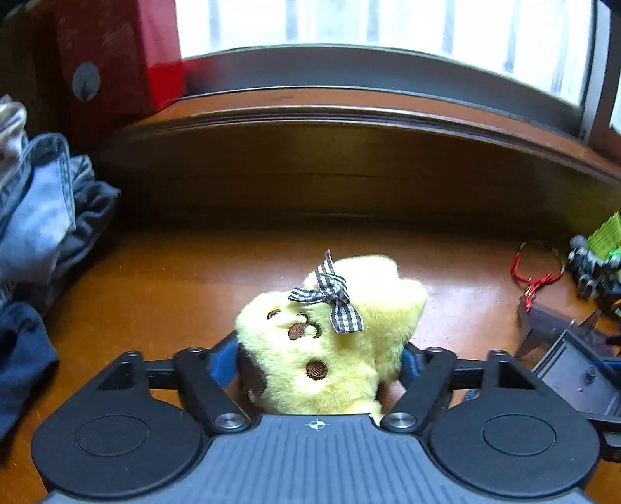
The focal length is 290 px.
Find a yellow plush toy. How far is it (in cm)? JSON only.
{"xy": [329, 333], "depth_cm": 10.9}
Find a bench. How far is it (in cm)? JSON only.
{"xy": [155, 271], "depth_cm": 21.4}
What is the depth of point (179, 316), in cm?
18.4
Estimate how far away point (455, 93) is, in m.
0.290
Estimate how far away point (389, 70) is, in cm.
28.4
